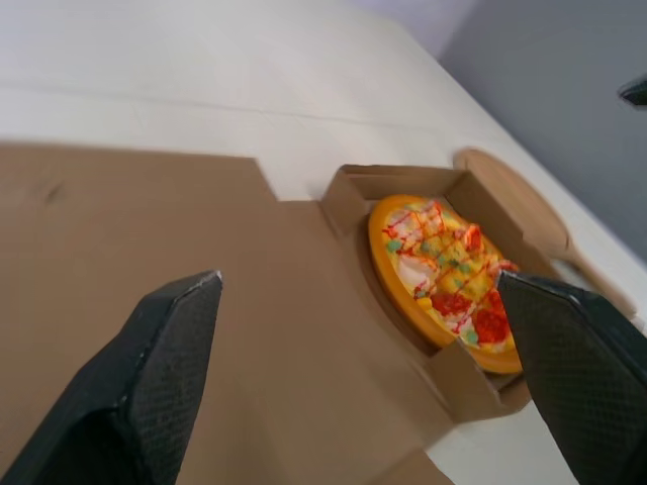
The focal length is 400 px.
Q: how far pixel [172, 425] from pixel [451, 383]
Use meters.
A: About 0.205 m.
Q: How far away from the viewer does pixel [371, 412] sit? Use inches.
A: About 8.3 in.
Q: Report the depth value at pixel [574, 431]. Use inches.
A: About 2.8 in.
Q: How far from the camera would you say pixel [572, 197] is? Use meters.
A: About 0.703 m.
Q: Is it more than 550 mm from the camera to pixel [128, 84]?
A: No.
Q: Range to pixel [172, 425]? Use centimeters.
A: About 6.8 cm.
